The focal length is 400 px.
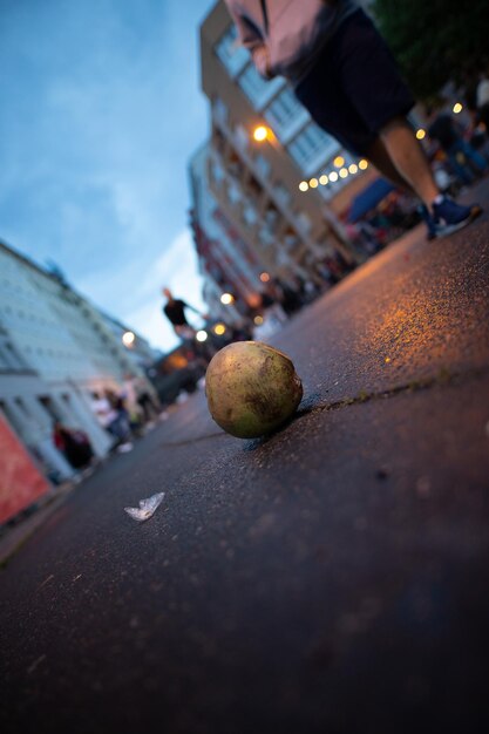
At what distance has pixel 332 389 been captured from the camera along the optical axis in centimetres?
196

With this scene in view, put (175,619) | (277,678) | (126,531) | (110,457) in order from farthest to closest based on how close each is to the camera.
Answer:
(110,457) → (126,531) → (175,619) → (277,678)

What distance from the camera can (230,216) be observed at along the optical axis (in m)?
45.2

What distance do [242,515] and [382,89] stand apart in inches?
134

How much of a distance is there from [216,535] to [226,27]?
35031 mm

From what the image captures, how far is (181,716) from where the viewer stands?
0.72 meters

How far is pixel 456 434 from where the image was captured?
0.99 m

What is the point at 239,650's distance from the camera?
0.77m

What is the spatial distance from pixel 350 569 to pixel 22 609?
2.14 metres

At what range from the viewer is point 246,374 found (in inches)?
66.1

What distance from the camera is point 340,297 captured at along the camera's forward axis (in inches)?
308

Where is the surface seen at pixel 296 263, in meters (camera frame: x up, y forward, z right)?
(9.98, 38.56, 4.96)

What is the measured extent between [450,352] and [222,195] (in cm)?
4723

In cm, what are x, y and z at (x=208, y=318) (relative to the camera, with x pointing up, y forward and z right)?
(127, 1049, -95)

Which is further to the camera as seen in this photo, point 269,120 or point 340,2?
point 269,120

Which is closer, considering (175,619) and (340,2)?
(175,619)

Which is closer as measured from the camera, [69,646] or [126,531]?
[69,646]

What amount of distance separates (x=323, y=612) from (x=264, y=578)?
8.1 inches

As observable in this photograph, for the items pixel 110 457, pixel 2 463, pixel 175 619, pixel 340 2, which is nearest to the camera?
pixel 175 619

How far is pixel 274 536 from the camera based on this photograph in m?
1.05

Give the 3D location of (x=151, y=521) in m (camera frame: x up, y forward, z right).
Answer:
(-0.75, 1.94, -0.45)

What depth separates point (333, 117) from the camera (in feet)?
12.0

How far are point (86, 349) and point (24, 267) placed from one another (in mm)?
9366
